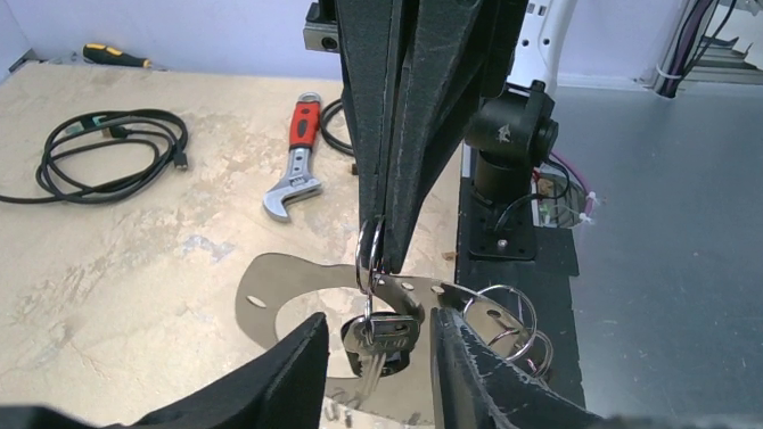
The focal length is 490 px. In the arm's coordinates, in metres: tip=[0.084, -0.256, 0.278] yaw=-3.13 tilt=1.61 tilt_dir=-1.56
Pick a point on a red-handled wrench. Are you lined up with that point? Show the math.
Red-handled wrench: at (298, 186)
Going straight down, the gripper lands: below the picture
Gap right in the picture ~ -0.122 m
Gap up in the picture ~ 0.352 m
Picture right, in the arm's axes = (cos(yaw), sin(yaw)) = (cos(-3.13), sin(-3.13)) = (-1.000, -0.012)
Picture up, in the arm's axes = (-sin(yaw), cos(yaw)) = (0.012, -1.000)
Move = gap right * picture right + gap up * picture up = -0.122 * (-1.000, -0.012) + 0.352 * (0.012, -1.000) = (0.126, -0.351) m
Goal = tip + move = (0.084, -0.256) + (0.126, -0.351) = (0.210, -0.607) m
Length of the move = sqrt(0.126**2 + (-0.351)**2) = 0.373 m
Lined up (within 0.02 m)? 0.373 >= 0.02, so no
